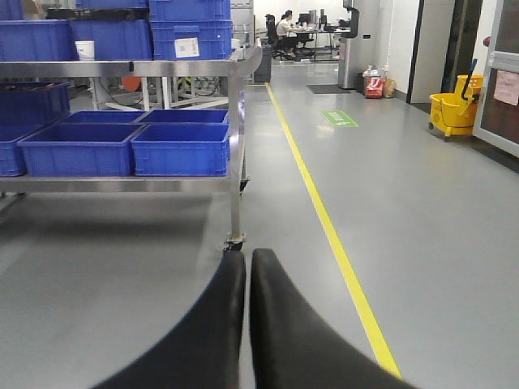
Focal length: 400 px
Input: distance camera the blue bin located at <190, 150>
Report lengths in feet.
Output: 5.5
Input: Measured side to side, is the blue bin located at <190, 150> larger than 0.61 ft? Yes or no?
Output: yes
